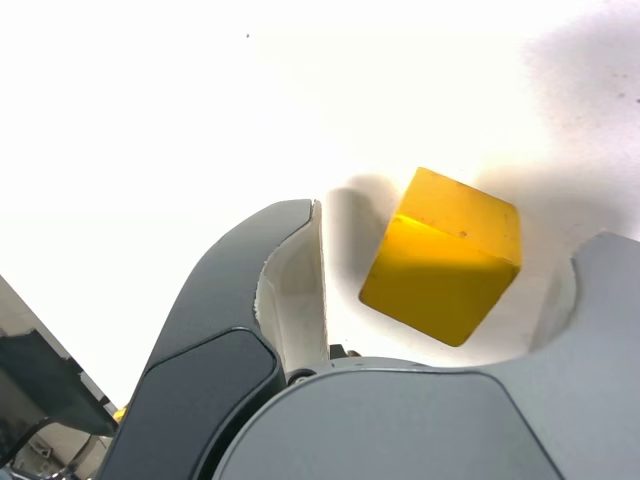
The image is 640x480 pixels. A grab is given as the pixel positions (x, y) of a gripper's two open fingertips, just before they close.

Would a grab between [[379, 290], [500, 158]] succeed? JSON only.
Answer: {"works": true}

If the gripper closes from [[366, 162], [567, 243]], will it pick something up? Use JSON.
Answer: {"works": true}

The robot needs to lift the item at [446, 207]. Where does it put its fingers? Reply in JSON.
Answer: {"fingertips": [[340, 186], [541, 299]]}

